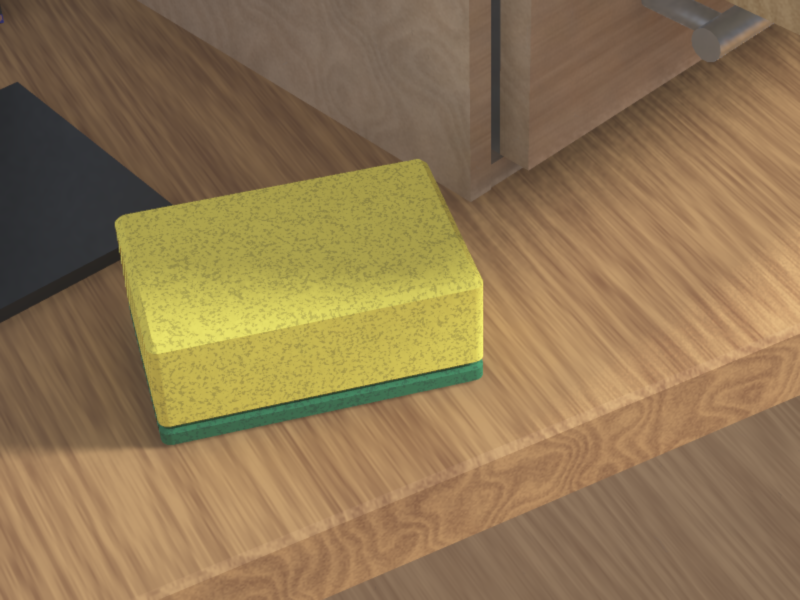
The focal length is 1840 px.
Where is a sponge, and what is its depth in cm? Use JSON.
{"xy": [300, 300], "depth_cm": 47.8}
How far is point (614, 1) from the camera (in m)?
0.548
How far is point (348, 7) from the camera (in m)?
0.563
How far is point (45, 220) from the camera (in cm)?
55.7
